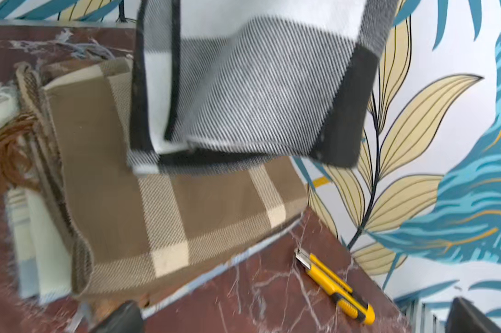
Ignoring sideways offset, the yellow utility knife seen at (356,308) is ahead of the fingertips along the gripper's pointing direction by 24.3 centimeters.
For alignment with the yellow utility knife, the direction of travel is right.
